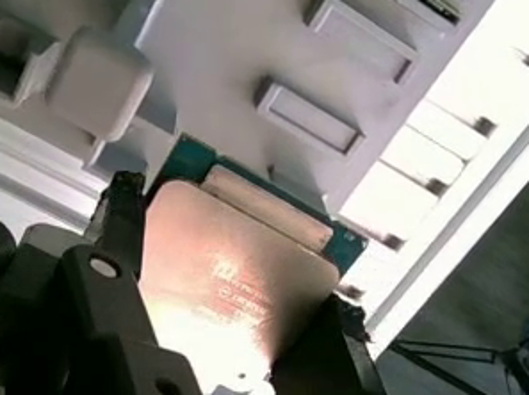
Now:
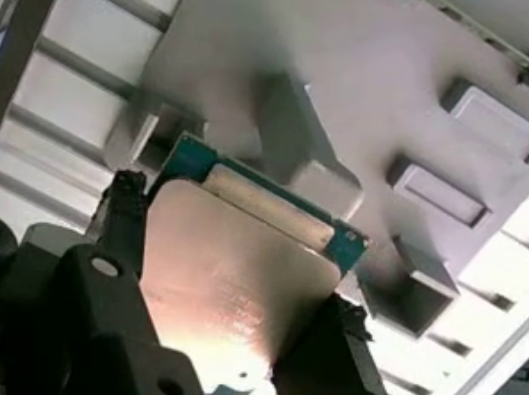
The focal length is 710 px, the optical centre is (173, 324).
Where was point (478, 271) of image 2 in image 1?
[359, 205]
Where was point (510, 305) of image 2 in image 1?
[400, 244]
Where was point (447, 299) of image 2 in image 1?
hidden
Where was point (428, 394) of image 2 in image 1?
hidden
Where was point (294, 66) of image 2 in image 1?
out of view
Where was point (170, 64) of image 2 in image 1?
out of view
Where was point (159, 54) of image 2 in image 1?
out of view
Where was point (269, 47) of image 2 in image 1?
out of view
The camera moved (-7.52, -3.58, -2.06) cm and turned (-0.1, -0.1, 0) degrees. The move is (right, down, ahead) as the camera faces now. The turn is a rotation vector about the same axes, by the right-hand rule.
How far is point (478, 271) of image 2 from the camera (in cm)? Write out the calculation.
Match in image 1: (359, 205)
Lens distortion: small
Corrected for the turn = (359, 205) rotated by (0.1, 0.1, 0) degrees = (360, 204)
Shift in x = 360 - 478 = -118 px
Pixels from centre = 360 - 173 = 187 px
Depth = (focal length * move right - pixels from centre * move ahead) / shift = (710 * (-7.52) - 187 * (-2.06)) / (-118) = (-5339.2 - (-385.22)) / (-118) = -4953.98 / (-118) = 42.0 cm
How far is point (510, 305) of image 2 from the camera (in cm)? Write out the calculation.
Match in image 1: (400, 244)
Lens distortion: small
Corrected for the turn = (400, 244) rotated by (0.1, 0.1, 0) degrees = (401, 243)
Shift in x = 401 - 510 = -109 px
Pixels from centre = 401 - 173 = 228 px
Depth = (focal length * move right - pixels from centre * move ahead) / shift = (710 * (-7.52) - 228 * (-2.06)) / (-109) = (-5339.2 - (-469.68)) / (-109) = -4869.52 / (-109) = 44.7 cm
